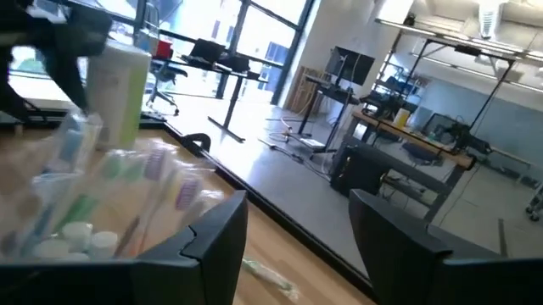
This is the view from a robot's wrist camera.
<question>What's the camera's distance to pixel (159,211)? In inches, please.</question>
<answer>Somewhere near 9.7 in.</answer>
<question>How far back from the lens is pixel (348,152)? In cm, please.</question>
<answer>The camera is 326.3 cm from pixel (348,152).</answer>
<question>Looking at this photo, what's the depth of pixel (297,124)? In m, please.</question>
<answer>It's about 4.925 m away.</answer>
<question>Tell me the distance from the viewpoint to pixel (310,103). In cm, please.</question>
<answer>It's 440.8 cm away.</answer>
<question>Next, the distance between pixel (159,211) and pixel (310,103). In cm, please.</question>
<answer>I'd say 429.3 cm.</answer>
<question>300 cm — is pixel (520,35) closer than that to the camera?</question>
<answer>no</answer>
